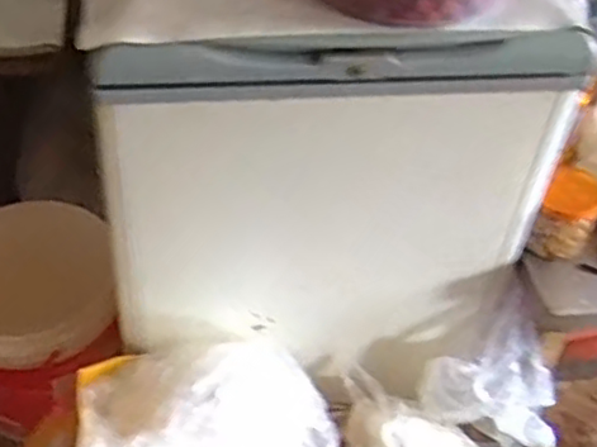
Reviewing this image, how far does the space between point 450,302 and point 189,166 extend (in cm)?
53.8

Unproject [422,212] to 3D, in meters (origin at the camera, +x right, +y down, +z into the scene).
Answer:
(0.181, -0.017, 1.152)

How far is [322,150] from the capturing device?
100.3 centimetres

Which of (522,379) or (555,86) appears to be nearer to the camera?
(555,86)

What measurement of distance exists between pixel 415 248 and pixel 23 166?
0.836 metres

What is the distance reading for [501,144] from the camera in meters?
1.063

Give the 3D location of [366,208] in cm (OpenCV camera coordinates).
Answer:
(9.8, -2.2, 112.4)

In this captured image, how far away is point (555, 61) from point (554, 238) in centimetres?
33.2

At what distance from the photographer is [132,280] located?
1.084m

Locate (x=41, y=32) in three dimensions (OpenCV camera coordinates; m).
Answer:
(-0.467, -0.347, 1.382)

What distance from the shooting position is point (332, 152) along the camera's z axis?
1.011m

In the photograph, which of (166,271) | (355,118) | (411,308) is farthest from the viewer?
(411,308)

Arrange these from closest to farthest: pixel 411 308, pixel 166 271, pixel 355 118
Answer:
pixel 355 118, pixel 166 271, pixel 411 308

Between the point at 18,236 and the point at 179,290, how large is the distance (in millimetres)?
460

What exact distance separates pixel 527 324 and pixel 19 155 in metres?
1.006

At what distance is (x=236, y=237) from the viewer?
109.3 cm

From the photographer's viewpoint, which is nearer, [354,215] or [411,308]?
[354,215]

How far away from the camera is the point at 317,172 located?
3.409ft

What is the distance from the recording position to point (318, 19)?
0.912 metres

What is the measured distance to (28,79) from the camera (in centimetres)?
136.4

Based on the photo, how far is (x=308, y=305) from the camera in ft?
4.012

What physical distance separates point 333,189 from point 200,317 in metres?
0.275

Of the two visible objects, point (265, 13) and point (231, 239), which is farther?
point (231, 239)
